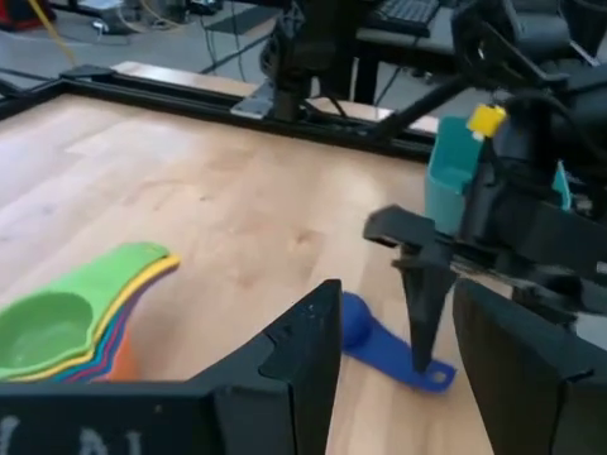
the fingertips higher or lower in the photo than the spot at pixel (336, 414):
higher
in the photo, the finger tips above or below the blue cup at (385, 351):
above
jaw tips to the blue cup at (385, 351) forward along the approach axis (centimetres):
18
